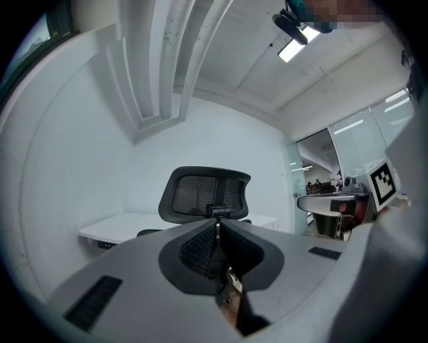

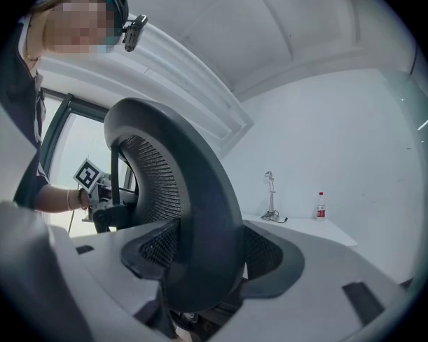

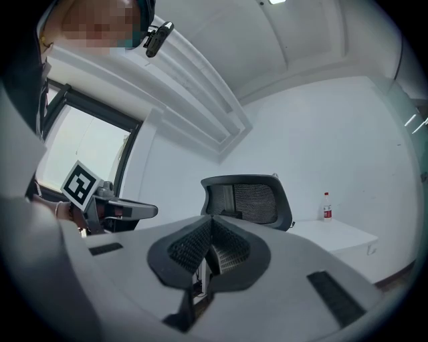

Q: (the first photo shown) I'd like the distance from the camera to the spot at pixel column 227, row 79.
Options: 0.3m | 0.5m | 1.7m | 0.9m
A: 1.7m
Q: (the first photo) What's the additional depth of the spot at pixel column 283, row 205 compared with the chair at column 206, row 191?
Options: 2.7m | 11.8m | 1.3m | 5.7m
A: 1.3m
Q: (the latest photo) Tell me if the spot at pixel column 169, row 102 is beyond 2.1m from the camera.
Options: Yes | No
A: No
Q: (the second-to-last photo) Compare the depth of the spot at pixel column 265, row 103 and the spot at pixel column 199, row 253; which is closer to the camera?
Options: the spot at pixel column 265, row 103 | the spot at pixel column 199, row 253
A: the spot at pixel column 199, row 253
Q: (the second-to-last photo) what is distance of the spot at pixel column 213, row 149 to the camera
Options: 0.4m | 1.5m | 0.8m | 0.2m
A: 1.5m
